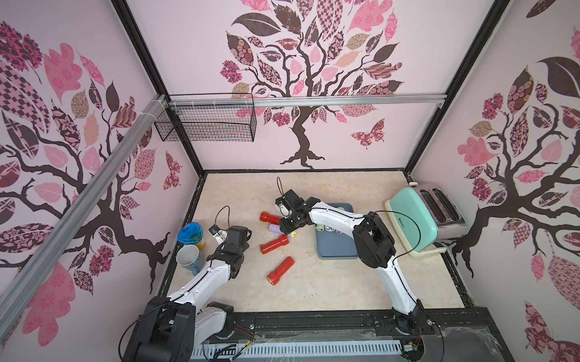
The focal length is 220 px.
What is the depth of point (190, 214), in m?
1.113
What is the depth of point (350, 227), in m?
0.588
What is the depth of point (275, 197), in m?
1.125
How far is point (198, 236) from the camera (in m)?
0.868
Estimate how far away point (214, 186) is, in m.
1.169
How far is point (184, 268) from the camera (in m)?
0.816
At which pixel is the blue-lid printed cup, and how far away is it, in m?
(191, 233), 0.879 m
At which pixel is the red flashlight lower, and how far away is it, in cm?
(273, 279), 82.2 cm
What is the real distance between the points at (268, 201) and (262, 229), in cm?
15.9
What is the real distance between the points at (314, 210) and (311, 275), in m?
0.323
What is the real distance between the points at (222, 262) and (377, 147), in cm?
96.1
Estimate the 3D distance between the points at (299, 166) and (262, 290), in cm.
68.4
